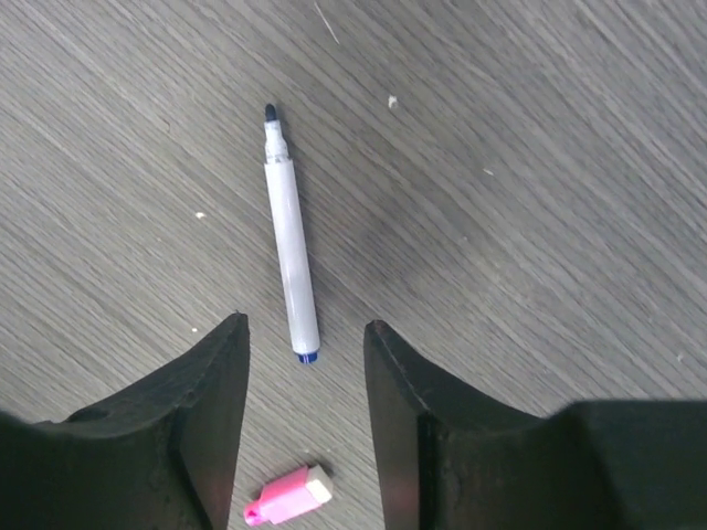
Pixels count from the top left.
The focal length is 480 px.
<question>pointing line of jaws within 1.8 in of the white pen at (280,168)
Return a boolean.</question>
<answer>True</answer>
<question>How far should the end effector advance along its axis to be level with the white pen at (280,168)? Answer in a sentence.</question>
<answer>Counting only the direction the gripper points, the white pen at (280,168) is ahead of the jaw tips by 3.8 cm.</answer>
